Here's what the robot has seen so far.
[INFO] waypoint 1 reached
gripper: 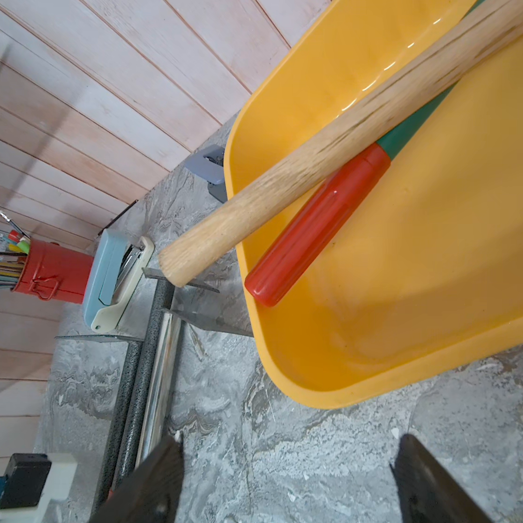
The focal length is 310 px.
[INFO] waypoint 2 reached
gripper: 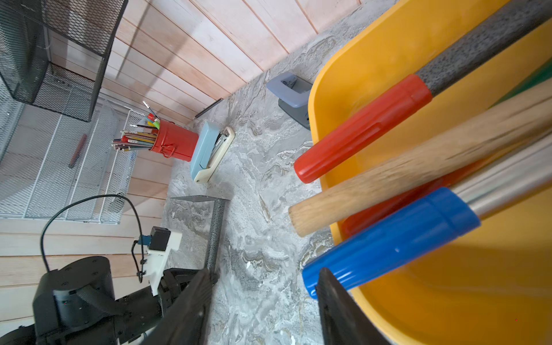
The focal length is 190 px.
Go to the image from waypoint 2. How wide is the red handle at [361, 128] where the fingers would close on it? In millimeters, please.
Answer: 25 millimetres
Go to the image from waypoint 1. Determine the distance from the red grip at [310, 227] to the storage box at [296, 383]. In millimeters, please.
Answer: 83 millimetres
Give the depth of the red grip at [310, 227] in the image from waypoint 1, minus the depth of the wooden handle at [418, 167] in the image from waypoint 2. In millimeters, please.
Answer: 66 millimetres
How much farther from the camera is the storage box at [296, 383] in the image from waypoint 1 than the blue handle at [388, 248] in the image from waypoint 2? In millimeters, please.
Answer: 52 millimetres
